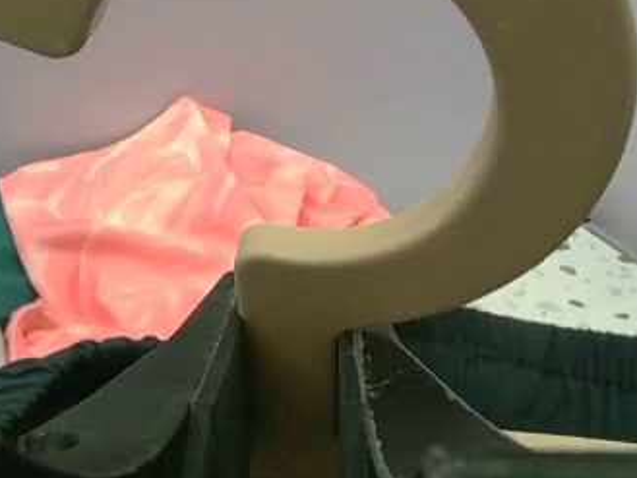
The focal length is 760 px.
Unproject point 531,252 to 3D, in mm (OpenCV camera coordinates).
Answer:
(27, 2, 95)

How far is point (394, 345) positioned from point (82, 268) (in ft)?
1.455

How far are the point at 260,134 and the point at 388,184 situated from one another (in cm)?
15.2

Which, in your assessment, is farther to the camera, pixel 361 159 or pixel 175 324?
pixel 361 159

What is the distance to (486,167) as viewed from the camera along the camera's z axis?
0.088 metres

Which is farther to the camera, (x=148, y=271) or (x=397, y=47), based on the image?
(x=397, y=47)

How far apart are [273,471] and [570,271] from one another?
0.614 m

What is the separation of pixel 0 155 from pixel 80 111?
0.217ft

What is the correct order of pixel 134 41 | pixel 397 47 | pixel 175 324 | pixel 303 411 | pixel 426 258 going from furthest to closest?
pixel 397 47
pixel 134 41
pixel 175 324
pixel 303 411
pixel 426 258

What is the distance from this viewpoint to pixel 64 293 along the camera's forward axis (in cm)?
50.1

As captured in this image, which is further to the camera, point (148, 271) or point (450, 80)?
point (450, 80)

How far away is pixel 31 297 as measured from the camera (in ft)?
1.619

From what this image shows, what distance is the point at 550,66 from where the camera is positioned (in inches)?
3.01

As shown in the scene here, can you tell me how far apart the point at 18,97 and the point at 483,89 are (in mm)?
427

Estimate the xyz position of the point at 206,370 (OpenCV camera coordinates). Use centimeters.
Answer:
(-1.4, 1.7, 10.0)

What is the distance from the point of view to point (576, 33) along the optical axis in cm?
7.3

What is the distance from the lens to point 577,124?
81 millimetres

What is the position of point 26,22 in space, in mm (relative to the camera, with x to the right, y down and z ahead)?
(-32, -24, 83)

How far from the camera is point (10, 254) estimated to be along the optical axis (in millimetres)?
512

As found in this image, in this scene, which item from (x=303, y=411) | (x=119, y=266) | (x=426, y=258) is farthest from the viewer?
(x=119, y=266)

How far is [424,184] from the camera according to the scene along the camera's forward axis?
2.495ft

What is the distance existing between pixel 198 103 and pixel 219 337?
1.707 ft

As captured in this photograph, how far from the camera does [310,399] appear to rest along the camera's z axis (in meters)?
0.122
